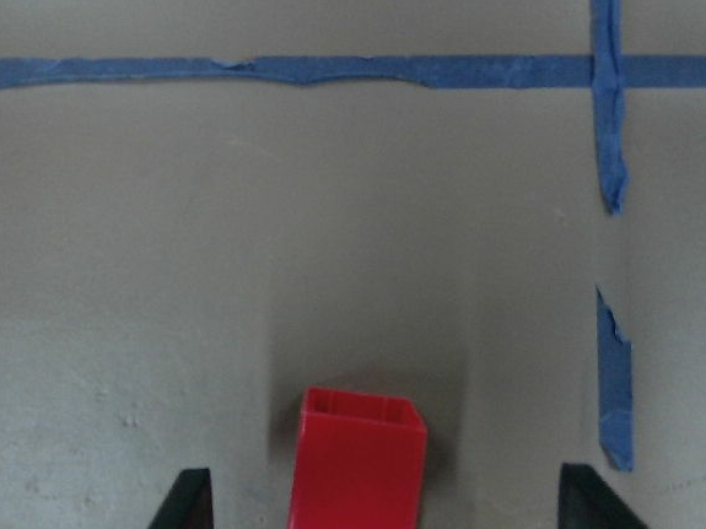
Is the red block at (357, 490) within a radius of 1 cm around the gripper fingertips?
No
